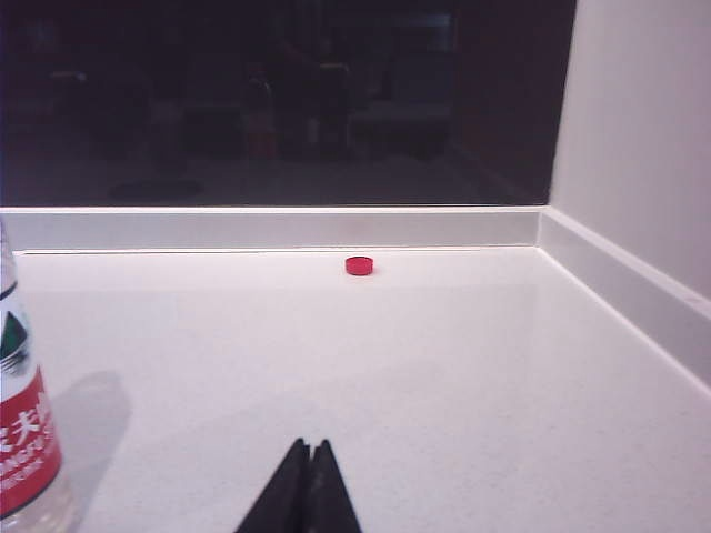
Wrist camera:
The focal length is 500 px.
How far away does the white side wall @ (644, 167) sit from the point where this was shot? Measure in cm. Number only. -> 49.7
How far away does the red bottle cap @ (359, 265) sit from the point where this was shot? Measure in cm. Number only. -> 58.9
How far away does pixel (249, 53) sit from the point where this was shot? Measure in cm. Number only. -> 60.3
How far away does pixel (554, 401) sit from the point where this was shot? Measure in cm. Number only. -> 35.5
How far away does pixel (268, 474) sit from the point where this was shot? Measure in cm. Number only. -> 28.5
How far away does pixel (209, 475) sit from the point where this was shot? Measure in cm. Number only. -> 28.3
